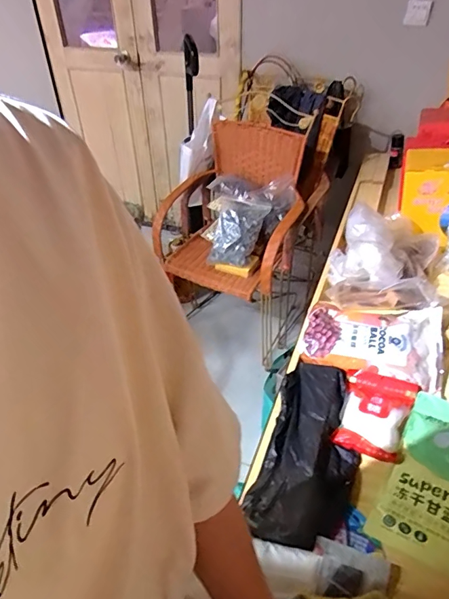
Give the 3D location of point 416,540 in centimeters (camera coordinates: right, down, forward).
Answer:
(31.6, 39.6, 71.7)

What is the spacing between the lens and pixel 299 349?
1.022 m

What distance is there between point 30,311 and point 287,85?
1958 millimetres

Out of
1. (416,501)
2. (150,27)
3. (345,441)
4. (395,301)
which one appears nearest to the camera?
(416,501)

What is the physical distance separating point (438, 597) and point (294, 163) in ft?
4.514

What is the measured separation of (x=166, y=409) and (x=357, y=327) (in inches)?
30.81

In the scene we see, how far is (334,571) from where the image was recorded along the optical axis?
689 millimetres

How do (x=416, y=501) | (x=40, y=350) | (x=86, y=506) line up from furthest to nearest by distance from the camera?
(x=416, y=501)
(x=86, y=506)
(x=40, y=350)

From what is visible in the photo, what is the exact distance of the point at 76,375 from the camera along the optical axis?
0.245 meters

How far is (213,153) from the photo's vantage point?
183.8cm

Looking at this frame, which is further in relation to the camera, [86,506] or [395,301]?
[395,301]

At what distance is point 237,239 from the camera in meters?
1.615

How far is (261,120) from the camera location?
172.4 cm

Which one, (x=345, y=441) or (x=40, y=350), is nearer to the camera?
(x=40, y=350)

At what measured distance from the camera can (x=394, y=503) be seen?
767 mm

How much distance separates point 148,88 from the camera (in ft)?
7.526

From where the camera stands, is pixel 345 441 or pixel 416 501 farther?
pixel 345 441

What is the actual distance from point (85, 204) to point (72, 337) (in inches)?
3.04

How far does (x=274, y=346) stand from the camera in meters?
1.870

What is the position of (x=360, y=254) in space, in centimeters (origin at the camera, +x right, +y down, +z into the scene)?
(35.5, -11.8, 114.0)

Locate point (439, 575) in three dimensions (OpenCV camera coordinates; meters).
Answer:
(0.333, 0.426, 0.674)

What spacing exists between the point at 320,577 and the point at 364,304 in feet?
2.166

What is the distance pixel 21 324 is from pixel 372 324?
923 millimetres
